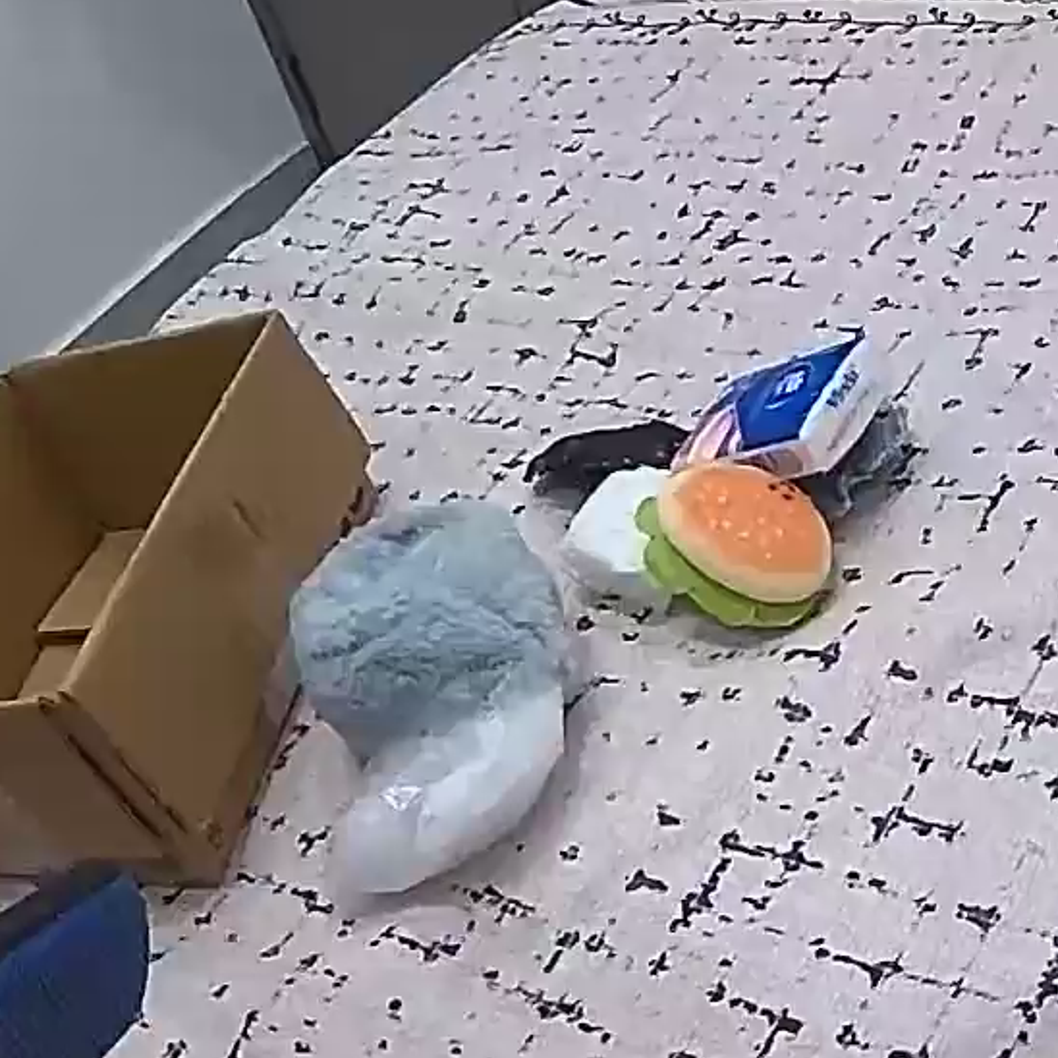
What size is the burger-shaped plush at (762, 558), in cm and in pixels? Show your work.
Physical size ≈ 6.0 cm
Edge pixels: (659, 490), (821, 598)
Apparent size = √((821 − 659)² + (598 − 490)²) = 195 px
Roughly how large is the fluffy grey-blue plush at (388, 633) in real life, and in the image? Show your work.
Physical size ≈ 8.2 cm
Edge pixels: (297, 672), (543, 569)
Apparent size = √((543 − 297)² + (672 − 569)²) = 267 px
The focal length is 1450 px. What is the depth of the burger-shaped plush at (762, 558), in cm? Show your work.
Depth = focal length × physical size ÷ apparent size = 1450 × 6.0 ÷ 195 = 44.6 cm
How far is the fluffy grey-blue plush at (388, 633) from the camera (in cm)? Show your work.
Depth = focal length × physical size ÷ apparent size = 1450 × 8.2 ÷ 267 = 44.5 cm
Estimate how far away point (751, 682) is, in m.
0.425
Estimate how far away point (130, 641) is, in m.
0.425
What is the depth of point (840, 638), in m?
0.428
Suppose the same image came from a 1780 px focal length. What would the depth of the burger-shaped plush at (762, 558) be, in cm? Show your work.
Depth = focal length × physical size ÷ apparent size = 1780 × 6.0 ÷ 195 = 54.8 cm
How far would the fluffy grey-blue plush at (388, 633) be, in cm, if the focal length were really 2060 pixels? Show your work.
Depth = focal length × physical size ÷ apparent size = 2060 × 8.2 ÷ 267 = 63.3 cm
